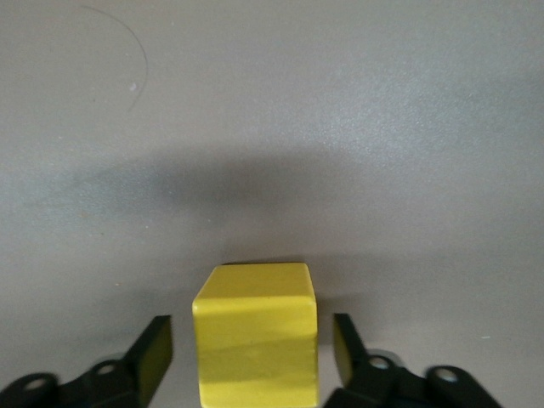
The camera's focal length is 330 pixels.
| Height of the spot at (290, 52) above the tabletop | 0.0 centimetres |
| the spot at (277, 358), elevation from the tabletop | 5.2 centimetres |
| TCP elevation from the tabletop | 1.7 centimetres |
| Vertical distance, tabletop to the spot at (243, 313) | 5.1 centimetres |
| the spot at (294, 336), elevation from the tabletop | 5.1 centimetres |
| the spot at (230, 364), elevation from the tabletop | 5.2 centimetres |
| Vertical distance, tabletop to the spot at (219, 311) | 5.1 centimetres |
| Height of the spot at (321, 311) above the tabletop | 0.0 centimetres |
